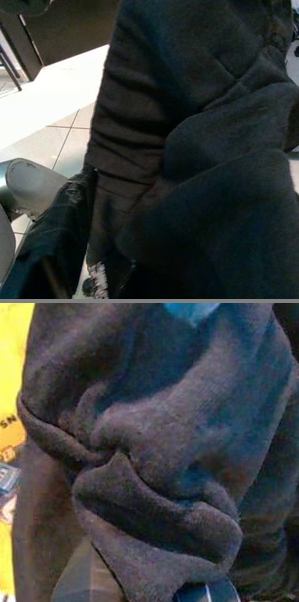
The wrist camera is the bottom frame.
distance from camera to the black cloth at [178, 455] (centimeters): 7.2
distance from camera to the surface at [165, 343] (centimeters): 8.0
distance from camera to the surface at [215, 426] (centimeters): 7.8
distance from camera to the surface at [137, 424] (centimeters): 7.3
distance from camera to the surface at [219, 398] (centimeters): 7.8
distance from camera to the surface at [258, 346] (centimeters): 8.2
